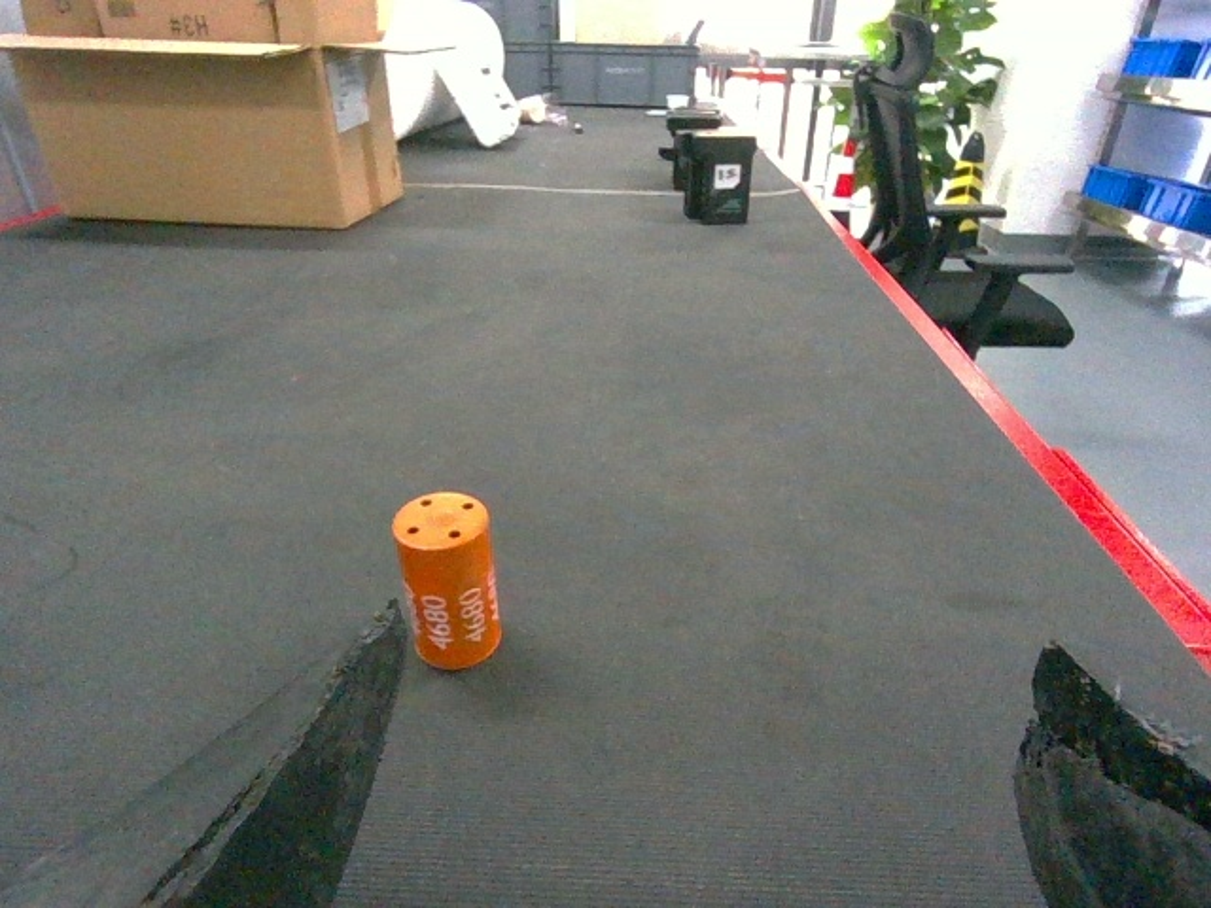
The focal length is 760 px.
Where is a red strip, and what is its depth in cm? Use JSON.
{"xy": [1060, 485], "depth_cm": 56.1}
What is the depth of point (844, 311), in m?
0.895
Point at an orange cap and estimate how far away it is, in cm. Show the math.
Pixel: (445, 579)
Edges: (436, 492), (458, 670)
Apparent size = sqrt((458 - 436)^2 + (670 - 492)^2) = 179 px
Real size ≈ 9.2 cm
Depth = focal length * real size / apparent size = 760 * 9.2 / 179 = 39.1 cm
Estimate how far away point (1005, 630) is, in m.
0.425
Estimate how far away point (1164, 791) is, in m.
0.073
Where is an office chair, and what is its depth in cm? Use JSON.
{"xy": [897, 163], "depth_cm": 183.9}
